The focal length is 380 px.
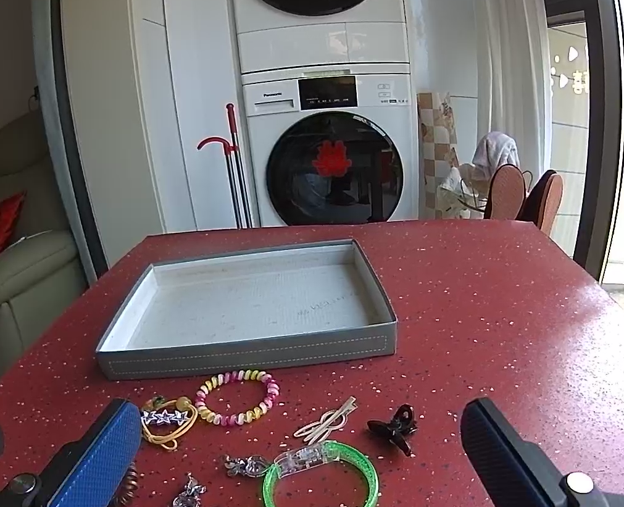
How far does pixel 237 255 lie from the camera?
51.1cm

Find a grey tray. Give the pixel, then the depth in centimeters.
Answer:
(248,351), 32.3 centimeters

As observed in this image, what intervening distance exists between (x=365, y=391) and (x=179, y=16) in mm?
1408

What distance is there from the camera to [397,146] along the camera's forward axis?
130.3 centimetres

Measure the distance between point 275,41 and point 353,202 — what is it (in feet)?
2.13

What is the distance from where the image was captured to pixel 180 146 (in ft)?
4.38

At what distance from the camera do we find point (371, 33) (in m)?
1.14

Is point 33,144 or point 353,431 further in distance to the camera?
point 33,144

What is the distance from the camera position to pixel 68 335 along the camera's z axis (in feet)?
1.36

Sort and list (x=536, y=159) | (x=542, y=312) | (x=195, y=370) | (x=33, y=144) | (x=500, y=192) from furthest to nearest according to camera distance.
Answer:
1. (x=33, y=144)
2. (x=536, y=159)
3. (x=500, y=192)
4. (x=542, y=312)
5. (x=195, y=370)

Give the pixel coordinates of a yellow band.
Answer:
(168, 417)

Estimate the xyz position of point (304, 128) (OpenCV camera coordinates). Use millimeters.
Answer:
(-24, -439, 1286)

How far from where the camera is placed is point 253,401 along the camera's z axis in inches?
11.75

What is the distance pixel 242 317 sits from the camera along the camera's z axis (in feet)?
1.36

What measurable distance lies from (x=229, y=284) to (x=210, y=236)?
0.745ft

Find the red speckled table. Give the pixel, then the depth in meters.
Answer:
(526,342), 0.333 meters

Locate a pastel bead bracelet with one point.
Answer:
(237, 399)

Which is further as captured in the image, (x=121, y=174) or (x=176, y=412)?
(x=121, y=174)

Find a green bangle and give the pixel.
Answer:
[320, 491]

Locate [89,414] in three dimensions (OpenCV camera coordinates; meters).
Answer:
(-0.207, 0.144, 0.284)

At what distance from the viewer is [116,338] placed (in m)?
0.36

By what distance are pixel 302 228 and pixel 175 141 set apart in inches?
33.76
